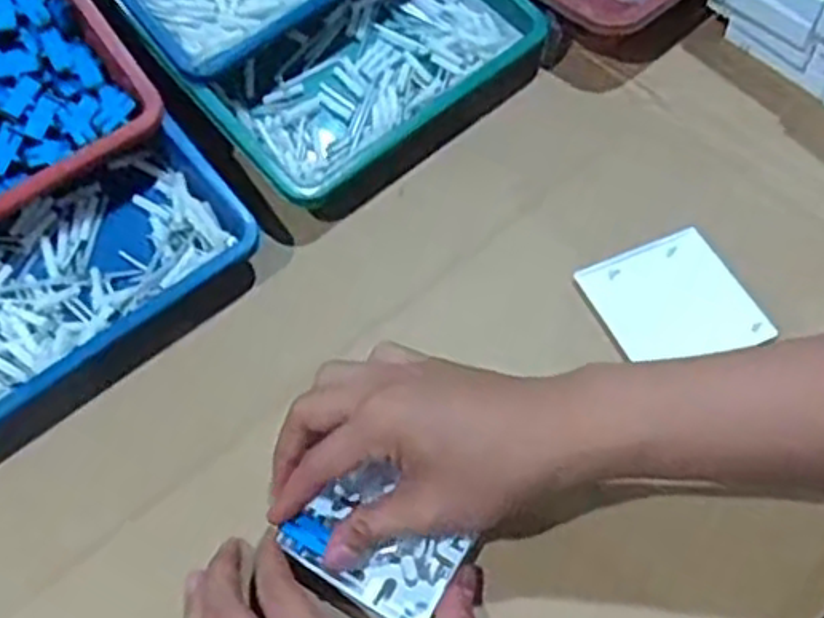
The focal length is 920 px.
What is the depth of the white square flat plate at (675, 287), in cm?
55.2
